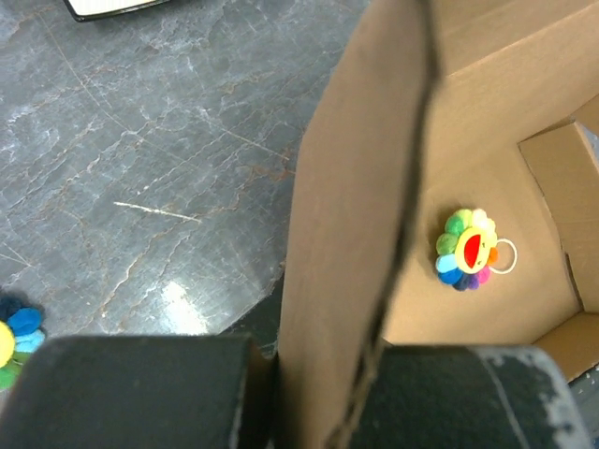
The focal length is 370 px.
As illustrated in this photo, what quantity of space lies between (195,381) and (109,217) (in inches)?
11.44

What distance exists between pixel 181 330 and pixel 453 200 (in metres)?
0.26

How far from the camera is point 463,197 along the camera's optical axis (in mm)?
335

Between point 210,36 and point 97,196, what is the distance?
16.0 cm

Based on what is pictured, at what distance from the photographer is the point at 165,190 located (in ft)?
0.96

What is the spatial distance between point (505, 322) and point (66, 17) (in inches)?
17.93

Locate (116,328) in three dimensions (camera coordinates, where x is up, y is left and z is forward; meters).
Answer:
(-0.080, 0.146, 0.281)

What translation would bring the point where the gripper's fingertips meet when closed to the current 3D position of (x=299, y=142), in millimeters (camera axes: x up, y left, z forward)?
(90, 3, 165)

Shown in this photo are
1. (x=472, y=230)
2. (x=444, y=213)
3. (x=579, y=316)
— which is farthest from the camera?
(x=579, y=316)

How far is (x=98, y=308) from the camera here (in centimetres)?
28.0

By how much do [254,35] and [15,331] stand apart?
0.962 feet

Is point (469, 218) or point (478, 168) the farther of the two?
point (478, 168)

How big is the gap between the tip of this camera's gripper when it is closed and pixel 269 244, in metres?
0.16

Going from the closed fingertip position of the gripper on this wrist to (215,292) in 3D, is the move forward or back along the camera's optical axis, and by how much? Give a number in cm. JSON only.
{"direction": "forward", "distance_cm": 14.7}

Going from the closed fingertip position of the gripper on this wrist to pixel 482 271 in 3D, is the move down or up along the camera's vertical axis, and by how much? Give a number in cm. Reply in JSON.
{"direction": "down", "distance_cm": 2.2}

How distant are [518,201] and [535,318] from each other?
0.11 metres

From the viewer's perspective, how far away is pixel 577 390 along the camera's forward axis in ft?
1.15

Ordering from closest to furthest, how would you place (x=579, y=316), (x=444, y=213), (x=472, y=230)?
(x=472, y=230), (x=444, y=213), (x=579, y=316)

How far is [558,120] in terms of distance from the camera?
305 millimetres

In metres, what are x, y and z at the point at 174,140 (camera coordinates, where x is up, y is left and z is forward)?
(0.069, 0.105, 0.295)

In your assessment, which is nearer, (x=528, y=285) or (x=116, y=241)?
(x=116, y=241)

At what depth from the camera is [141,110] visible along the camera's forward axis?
29.2cm

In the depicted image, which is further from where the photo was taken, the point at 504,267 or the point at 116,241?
the point at 504,267

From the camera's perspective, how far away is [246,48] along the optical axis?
309 millimetres

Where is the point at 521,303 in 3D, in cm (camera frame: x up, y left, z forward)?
(-7.4, -20.5, 34.3)

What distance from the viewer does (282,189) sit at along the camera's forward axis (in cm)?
31.1

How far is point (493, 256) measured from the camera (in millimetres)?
323
